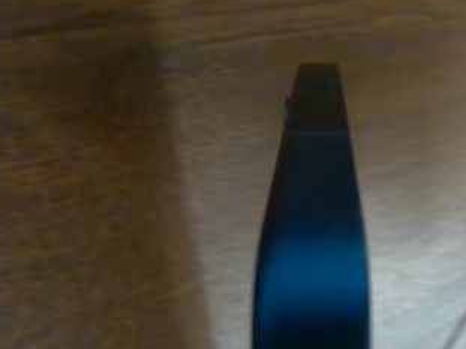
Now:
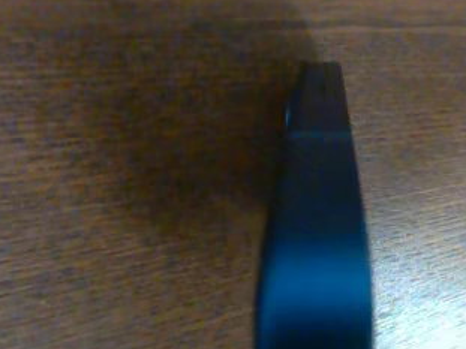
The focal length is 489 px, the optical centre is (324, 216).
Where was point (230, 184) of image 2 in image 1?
[175, 174]
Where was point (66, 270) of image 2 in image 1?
[52, 256]
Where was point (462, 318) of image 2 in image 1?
[401, 272]
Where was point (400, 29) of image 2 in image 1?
[295, 34]
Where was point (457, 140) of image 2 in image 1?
[362, 118]
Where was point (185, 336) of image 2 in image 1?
[157, 305]
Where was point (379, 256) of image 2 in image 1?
hidden
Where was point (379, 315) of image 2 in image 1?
hidden
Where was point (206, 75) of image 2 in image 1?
[142, 89]
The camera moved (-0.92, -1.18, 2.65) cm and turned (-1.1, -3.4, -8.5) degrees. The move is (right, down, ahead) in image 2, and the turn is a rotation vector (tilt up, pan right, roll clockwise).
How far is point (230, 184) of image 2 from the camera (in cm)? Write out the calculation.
Same point in image 1: (175, 174)
Lens distortion: small
Corrected for the turn = (175, 174) rotated by (1.1, 3.4, 8.5) degrees = (214, 146)
Shift in y = 146 - 184 = -38 px
Pixels from centre = 146 - 216 = -70 px
Depth = (focal length * move down - pixels from centre * move ahead) / shift = (489 * (-1.18) - (-70) * 2.65) / (-38) = (-577.02 - (-185.5)) / (-38) = -391.52 / (-38) = 10.3 cm
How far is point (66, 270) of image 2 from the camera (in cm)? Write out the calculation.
Same point in image 1: (52, 256)
Lens distortion: small
Corrected for the turn = (52, 256) rotated by (1.1, 3.4, 8.5) degrees = (87, 208)
Shift in y = 208 - 270 = -62 px
Pixels from centre = 208 - 216 = -8 px
Depth = (focal length * move down - pixels from centre * move ahead) / shift = (489 * (-1.18) - (-8) * 2.65) / (-62) = (-577.02 - (-21.2)) / (-62) = -555.82 / (-62) = 9.0 cm
